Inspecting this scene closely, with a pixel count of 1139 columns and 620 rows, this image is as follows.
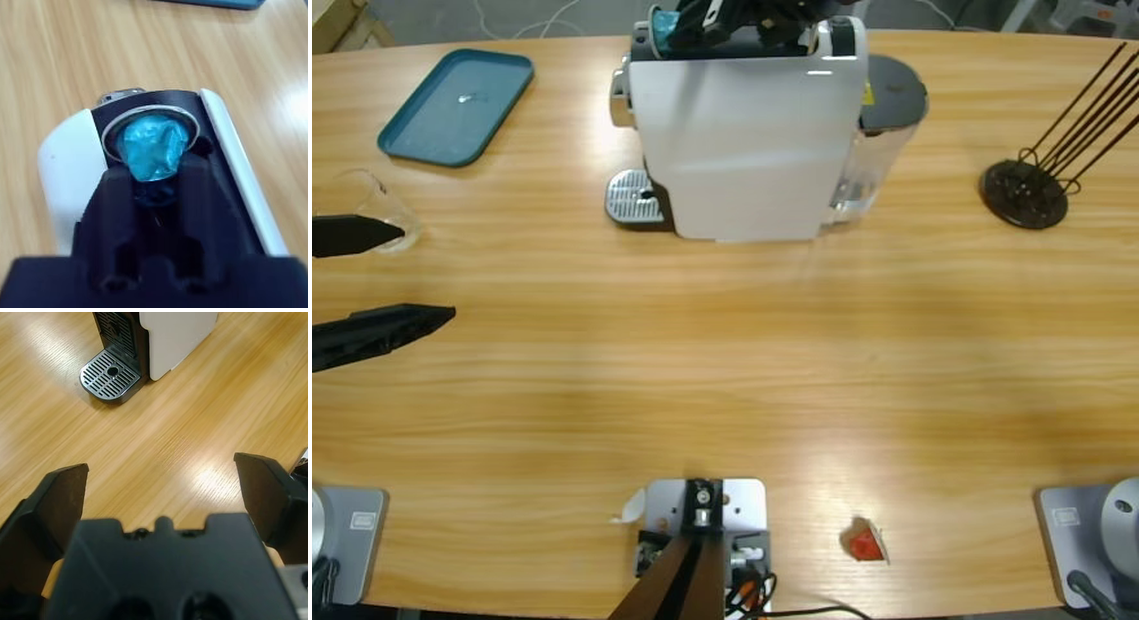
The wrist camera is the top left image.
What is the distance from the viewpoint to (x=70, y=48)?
0.408m

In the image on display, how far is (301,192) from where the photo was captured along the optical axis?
38.9cm

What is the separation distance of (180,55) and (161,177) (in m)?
0.347

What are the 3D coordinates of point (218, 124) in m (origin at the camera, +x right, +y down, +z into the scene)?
(0.027, -0.013, 0.145)

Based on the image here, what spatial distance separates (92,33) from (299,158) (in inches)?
11.58

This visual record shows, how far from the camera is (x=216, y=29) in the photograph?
46.3 cm

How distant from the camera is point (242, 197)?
5.30 inches

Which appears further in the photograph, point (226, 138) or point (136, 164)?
point (226, 138)

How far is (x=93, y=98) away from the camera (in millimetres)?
387

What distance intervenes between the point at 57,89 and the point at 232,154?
11.34 inches

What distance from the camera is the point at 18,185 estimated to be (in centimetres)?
33.3

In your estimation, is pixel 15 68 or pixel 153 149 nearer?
pixel 153 149

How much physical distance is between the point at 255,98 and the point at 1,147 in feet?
0.991

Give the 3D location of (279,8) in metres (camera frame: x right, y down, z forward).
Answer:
(0.180, -0.209, 0.500)

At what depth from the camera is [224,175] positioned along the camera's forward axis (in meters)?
0.137

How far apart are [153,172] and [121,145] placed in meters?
0.018

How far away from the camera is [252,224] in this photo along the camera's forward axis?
0.132 meters

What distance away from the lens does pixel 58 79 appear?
1.274 feet

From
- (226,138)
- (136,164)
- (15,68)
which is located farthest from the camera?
(15,68)

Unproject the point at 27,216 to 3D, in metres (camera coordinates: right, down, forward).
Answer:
(-0.122, 0.061, 0.323)

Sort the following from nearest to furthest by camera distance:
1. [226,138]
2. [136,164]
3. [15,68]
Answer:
[136,164] < [226,138] < [15,68]

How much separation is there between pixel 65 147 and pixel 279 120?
1.136ft
